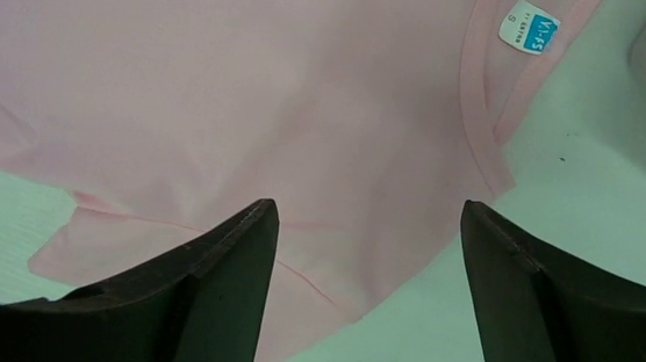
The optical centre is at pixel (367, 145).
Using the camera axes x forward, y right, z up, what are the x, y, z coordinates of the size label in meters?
(0.254, 0.089, 0.064)

